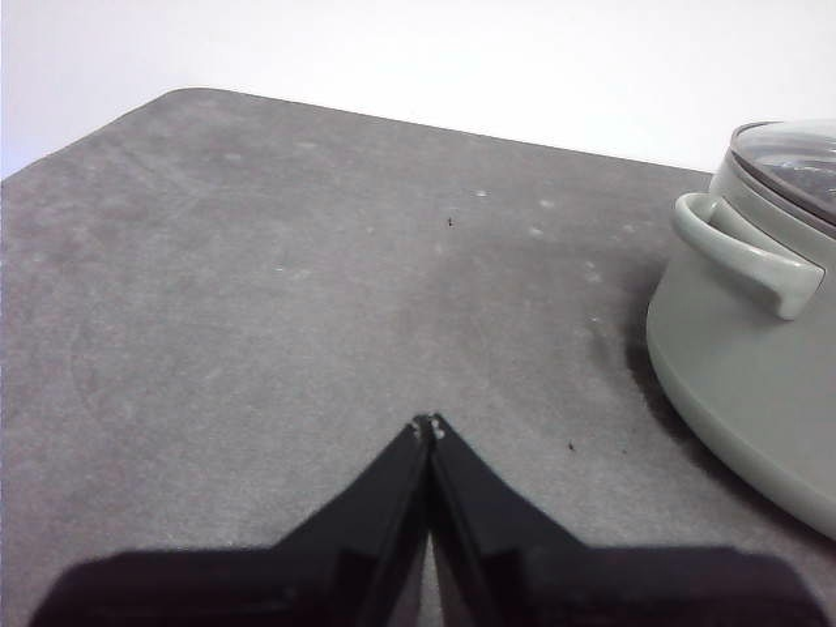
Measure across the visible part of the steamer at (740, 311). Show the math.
Physical size ≈ 18.8 cm
Endpoints: (740, 127), (740, 476)
Apparent size = 476 - 127 = 349 px
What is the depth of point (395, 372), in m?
0.334
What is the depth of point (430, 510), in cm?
11.6
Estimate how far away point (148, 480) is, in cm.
25.1
